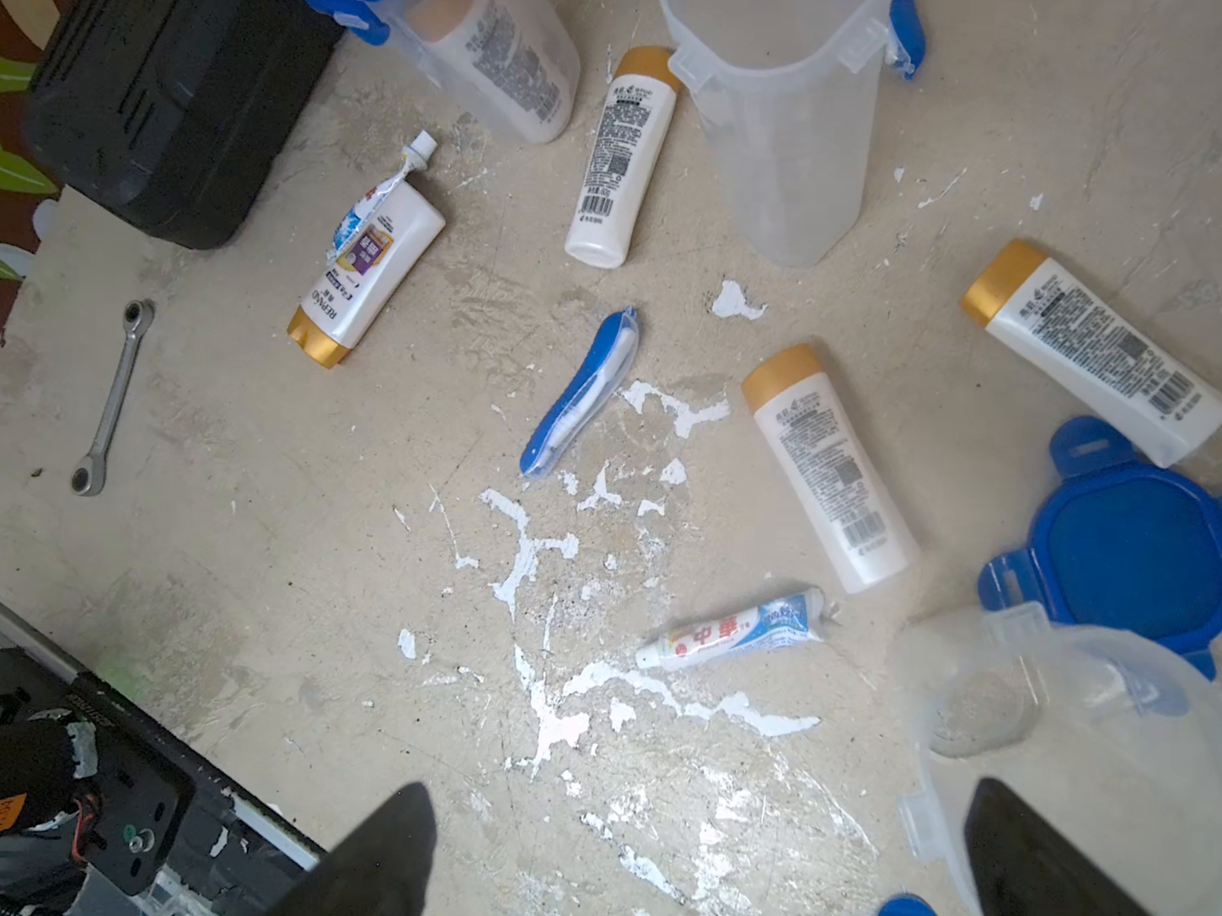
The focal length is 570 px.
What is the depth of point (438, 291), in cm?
37.0
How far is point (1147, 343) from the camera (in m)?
0.26
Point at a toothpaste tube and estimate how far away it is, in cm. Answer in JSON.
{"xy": [780, 624], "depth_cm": 28.8}
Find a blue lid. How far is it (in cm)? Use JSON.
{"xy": [1140, 554], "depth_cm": 26.3}
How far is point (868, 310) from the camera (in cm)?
31.0
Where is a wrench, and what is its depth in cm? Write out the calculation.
Position in the image: (140, 312)
Opposite edges: (82, 495), (144, 300)
Size in pixels = √((144 - 82)² + (495 - 300)²) = 205 px
Real size ≈ 14.1 cm
Depth = focal length · real size / size in pixels = 570 · 14.1 / 205 = 39.2 cm
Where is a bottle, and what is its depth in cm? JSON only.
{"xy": [1028, 301], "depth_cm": 26.9}
